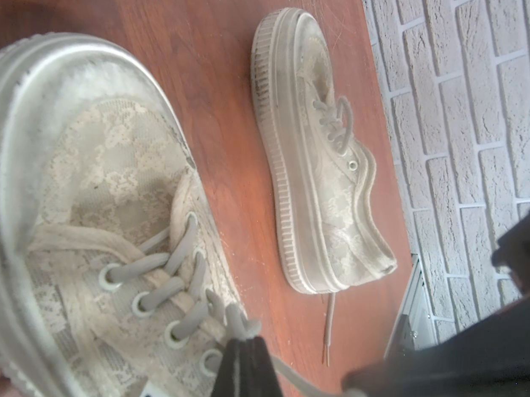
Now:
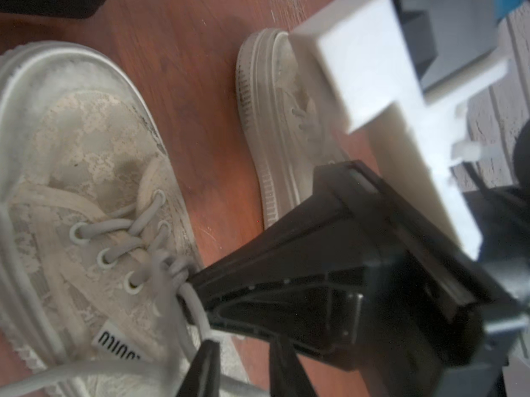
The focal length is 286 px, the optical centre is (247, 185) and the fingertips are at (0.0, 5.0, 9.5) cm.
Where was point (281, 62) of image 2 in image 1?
[304, 47]
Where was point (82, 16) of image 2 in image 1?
out of view
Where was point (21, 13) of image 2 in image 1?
out of view
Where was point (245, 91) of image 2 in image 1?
[262, 79]
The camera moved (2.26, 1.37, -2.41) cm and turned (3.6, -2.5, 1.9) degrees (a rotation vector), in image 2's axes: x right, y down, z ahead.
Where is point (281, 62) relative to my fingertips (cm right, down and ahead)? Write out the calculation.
Match in image 1: (304, 47)
Lens distortion: small
Without the rotation = (304, 47) rotated by (-3.6, 2.5, -1.9) degrees = (311, 65)
Disparity in x = 311 − 281 = 30 px
Pixels from centre = 311 − 247 = 64 px
Depth = (focal length × move right − pixels from centre × move ahead) ÷ disparity = (286 × 2.26 − 64 × (-2.41)) ÷ 30 = (646.36 − (-154.24)) ÷ 30 = 800.6 ÷ 30 = 26.7 cm
Right of the camera ≈ 3.2 cm
Down from the camera ≈ -10.9 cm
From the fingertips = (right, down, depth) − fingertips = (3.2, -10.9, 26.7) − (0.0, 5.0, 9.5) = (3.2, -15.9, 17.2) cm
Would closing now pinch that exact spot? no
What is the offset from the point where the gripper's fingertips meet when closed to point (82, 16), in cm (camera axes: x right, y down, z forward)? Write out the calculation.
Match in image 1: out of view, so can't triangulate
Depth ≈ 17.8 cm
Right of the camera ≈ -10.3 cm
Down from the camera ≈ -10.0 cm
From the fingertips = (right, down, depth) − fingertips = (-10.3, -10.0, 17.8) − (0.0, 5.0, 9.5) = (-10.3, -15.0, 8.3) cm
Would closing now pinch that exact spot? no
